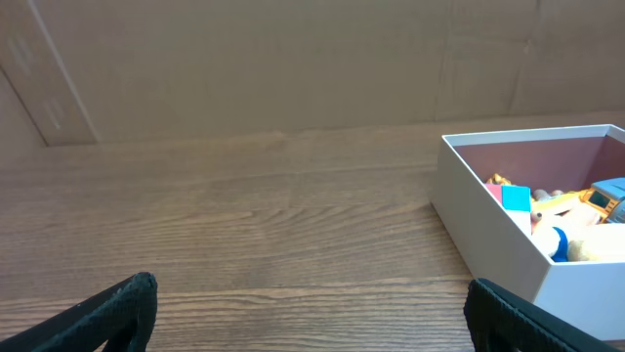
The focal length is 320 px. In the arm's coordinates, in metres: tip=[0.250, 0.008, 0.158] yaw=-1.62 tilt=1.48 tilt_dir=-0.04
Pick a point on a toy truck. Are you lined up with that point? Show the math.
Toy truck: pixel (604, 196)
Going straight down, the gripper lands: below the picture
Offset right in the picture ≈ 0.265 m
Offset up in the picture ≈ 0.177 m
Picture right, in the arm's axes = (cos(yaw), sin(yaw)) = (cos(-1.62), sin(-1.62)) = (-0.049, -0.999)
Picture up, in the arm's axes = (-sin(yaw), cos(yaw)) = (0.999, -0.049)
Move = offset right · picture right + offset up · picture up = 0.265 · (-0.049, -0.999) + 0.177 · (0.999, -0.049) = (0.164, -0.273) m
Target = tip + move = (0.250, 0.008) + (0.164, -0.273) = (0.414, -0.265) m
Length of the move = √(0.164² + (-0.273)²) = 0.318 m
Lined up (within 0.02 m)? 0.318 ≥ 0.02, so no
